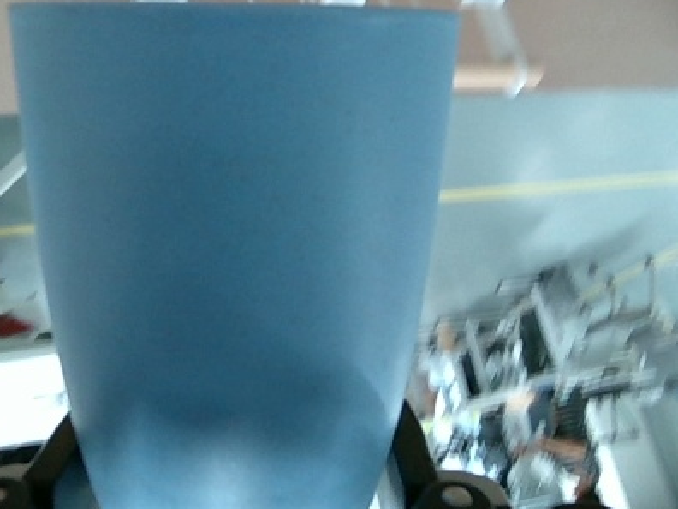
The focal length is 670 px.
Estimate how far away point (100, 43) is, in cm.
8.4
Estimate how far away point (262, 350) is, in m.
0.099
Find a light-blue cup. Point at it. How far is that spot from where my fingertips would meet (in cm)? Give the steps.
Where the fingertips would meet: pixel (244, 424), depth ~ 16.4 cm
Light-blue cup: pixel (231, 271), depth ~ 9.4 cm
Forward = object depth - fingertip depth = 9.4 - 16.4 = -7.0 cm
Right of the fingertips ~ 0.3 cm
Down from the fingertips ~ -4.8 cm
Total distance = sqrt(forward**2 + right**2 + down**2) = sqrt((-7.0)**2 + 0.3**2 + (-4.8)**2) = 8.5 cm
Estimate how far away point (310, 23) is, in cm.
8.3
